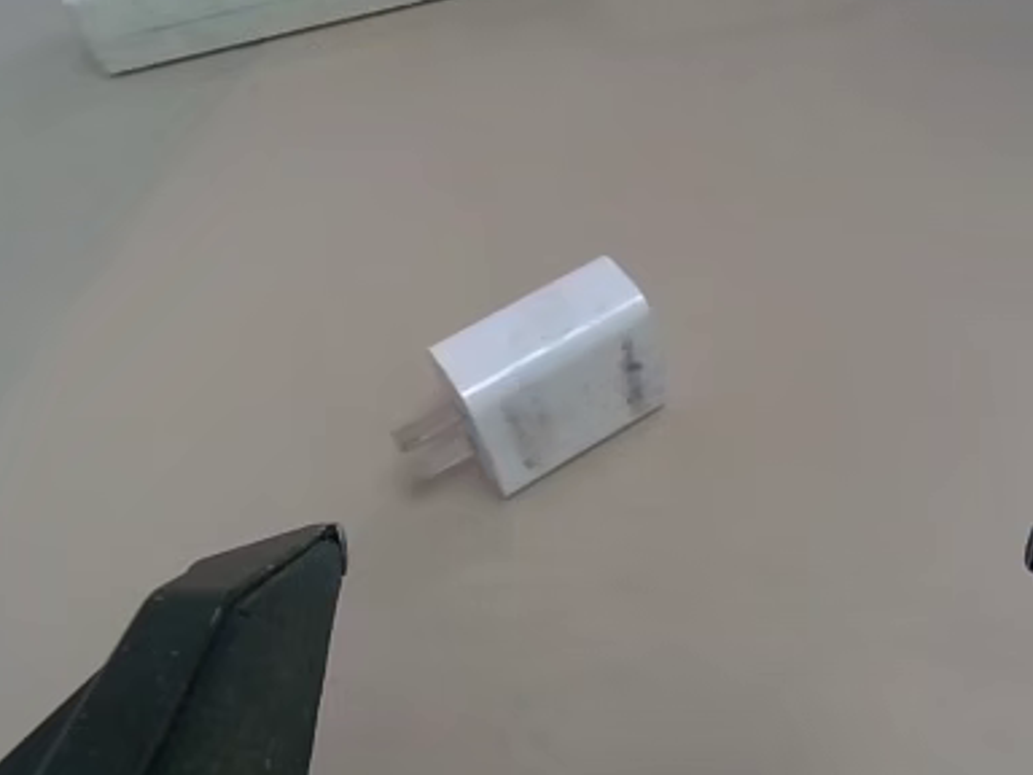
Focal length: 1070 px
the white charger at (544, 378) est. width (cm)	4
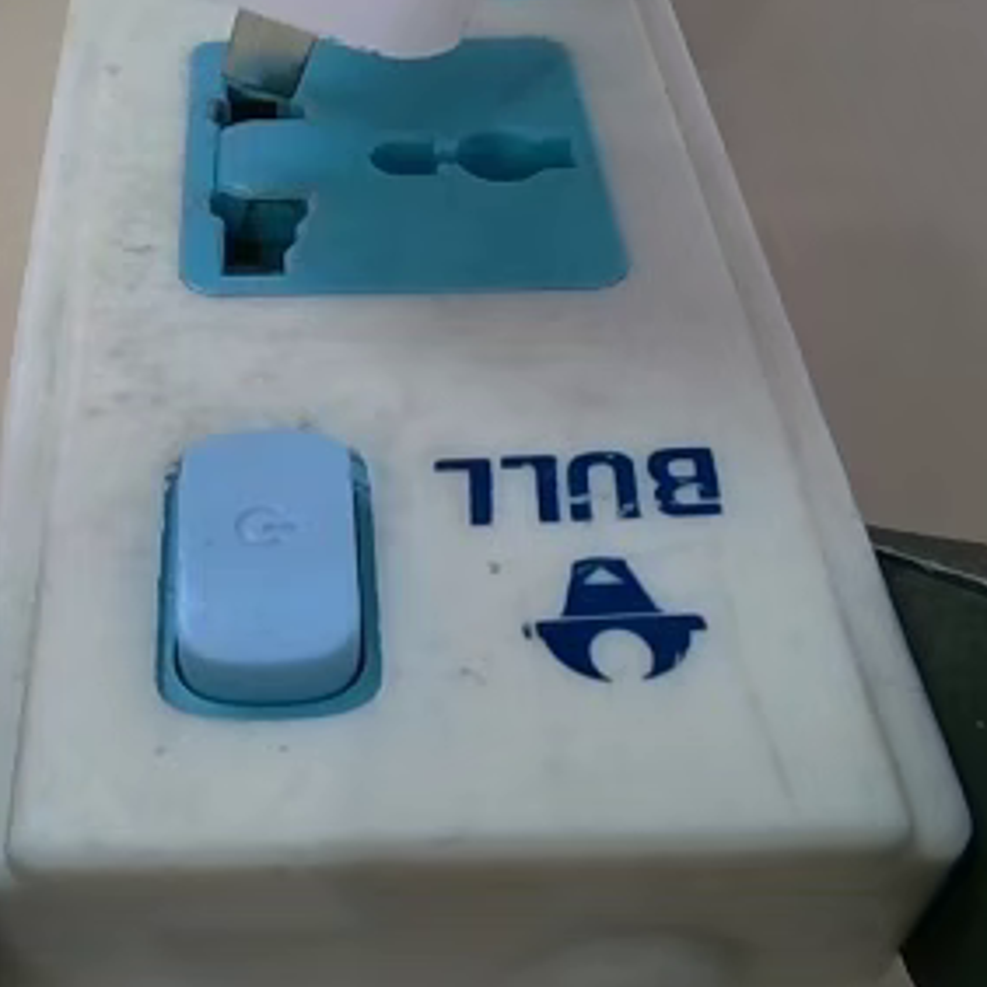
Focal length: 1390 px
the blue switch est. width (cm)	1
